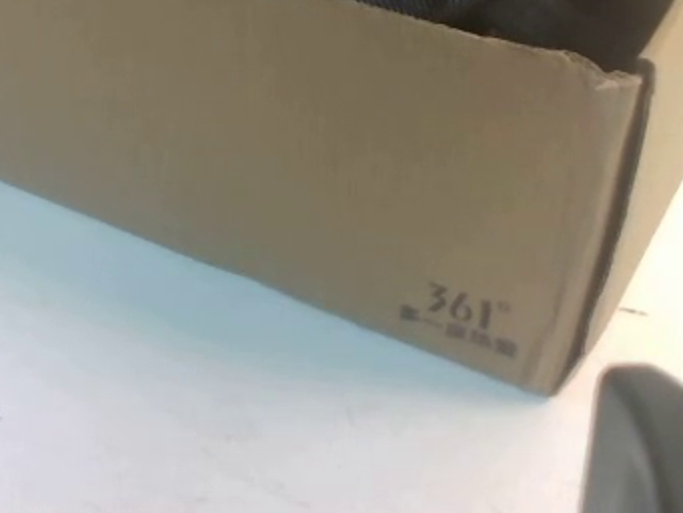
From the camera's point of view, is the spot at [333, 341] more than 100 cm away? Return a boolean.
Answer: False
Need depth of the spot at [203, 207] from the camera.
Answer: Estimated at 40.7 cm.
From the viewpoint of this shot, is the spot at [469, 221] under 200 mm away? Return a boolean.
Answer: False
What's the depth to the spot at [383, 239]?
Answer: It's 38.1 cm away.
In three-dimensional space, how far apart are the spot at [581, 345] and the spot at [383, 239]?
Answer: About 6.7 cm, straight-line.
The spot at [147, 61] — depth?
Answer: 37.9 cm or so.
